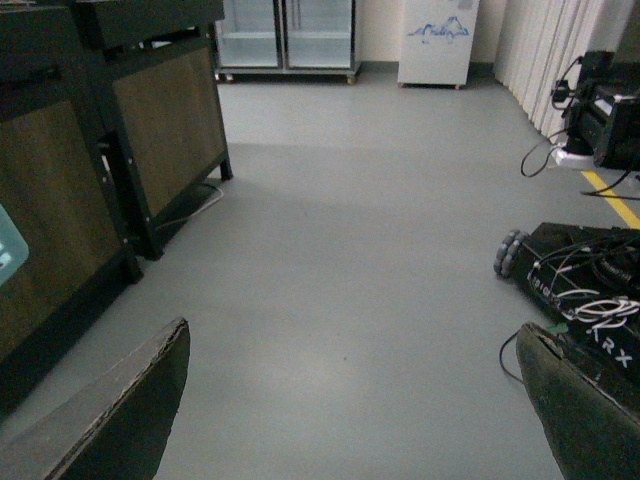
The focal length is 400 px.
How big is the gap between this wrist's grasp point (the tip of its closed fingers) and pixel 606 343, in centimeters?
91.6

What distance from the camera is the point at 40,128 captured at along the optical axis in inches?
34.15

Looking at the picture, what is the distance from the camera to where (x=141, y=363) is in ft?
0.258

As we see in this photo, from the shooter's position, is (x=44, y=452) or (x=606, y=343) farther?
(x=606, y=343)

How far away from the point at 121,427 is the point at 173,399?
0.019 meters

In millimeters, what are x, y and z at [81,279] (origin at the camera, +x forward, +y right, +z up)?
(996, -602, -88)

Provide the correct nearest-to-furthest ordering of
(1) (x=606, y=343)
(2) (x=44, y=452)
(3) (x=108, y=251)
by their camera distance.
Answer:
(2) (x=44, y=452) → (1) (x=606, y=343) → (3) (x=108, y=251)

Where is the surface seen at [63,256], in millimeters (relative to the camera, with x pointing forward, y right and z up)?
(938, -610, -28)

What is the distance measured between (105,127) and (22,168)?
0.290 m

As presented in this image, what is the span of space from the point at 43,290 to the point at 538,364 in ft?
3.420

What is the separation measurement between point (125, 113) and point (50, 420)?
4.127ft

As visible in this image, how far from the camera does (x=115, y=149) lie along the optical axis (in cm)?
112.0

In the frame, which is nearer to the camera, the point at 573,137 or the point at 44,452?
the point at 44,452

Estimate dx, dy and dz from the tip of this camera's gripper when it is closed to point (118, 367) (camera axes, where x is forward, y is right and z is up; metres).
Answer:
(-0.023, -0.047, -0.002)

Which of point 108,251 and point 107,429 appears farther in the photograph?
point 108,251

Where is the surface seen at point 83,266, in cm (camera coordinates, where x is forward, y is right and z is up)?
(100.2, -60.0, -5.5)

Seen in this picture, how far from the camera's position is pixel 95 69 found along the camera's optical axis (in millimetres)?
1021

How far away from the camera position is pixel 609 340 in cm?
79.0

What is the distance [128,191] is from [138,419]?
1229 mm

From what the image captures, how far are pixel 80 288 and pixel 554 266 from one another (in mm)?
1169

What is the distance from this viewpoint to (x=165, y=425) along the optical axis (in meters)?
0.086

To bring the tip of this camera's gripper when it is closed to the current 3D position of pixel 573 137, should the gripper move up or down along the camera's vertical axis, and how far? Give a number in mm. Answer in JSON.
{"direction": "up", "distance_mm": 263}

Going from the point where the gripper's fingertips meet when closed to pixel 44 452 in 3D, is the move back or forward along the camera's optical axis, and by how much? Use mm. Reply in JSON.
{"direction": "back", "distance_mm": 41}

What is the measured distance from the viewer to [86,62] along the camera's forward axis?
3.249 ft

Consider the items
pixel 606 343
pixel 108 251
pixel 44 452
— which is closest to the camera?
pixel 44 452

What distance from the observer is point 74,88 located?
954 millimetres

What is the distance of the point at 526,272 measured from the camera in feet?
3.393
